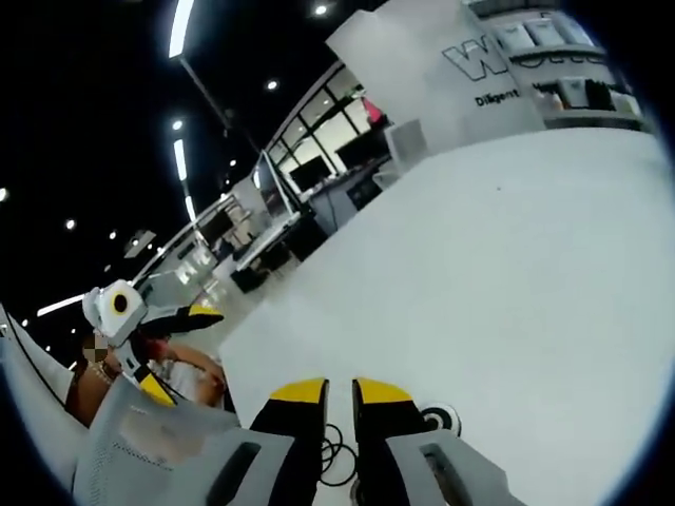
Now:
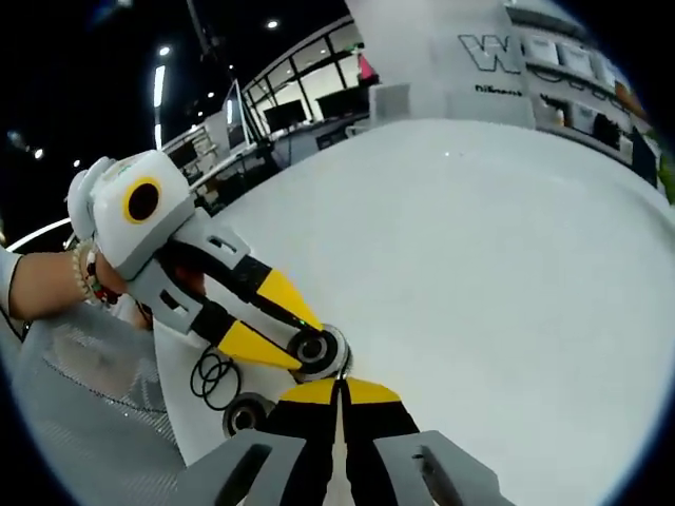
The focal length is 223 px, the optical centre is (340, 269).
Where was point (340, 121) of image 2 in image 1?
[364, 170]
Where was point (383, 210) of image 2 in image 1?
[450, 272]
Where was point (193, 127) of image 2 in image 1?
[223, 195]
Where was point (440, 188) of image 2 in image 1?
[493, 235]
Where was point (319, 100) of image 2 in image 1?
[338, 152]
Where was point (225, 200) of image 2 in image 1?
[268, 264]
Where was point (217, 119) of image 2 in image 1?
[246, 186]
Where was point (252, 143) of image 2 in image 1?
[295, 213]
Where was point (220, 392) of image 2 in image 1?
[336, 470]
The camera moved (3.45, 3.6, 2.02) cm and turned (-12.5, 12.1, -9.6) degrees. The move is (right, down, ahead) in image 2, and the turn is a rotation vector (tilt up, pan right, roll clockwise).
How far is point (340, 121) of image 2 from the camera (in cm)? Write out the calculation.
Match in image 1: (364, 170)
Lens distortion: too large to triangulate
Depth: about 183.1 cm
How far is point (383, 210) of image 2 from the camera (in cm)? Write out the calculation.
Match in image 1: (450, 272)
Lens distortion: too large to triangulate
Depth: about 26.5 cm
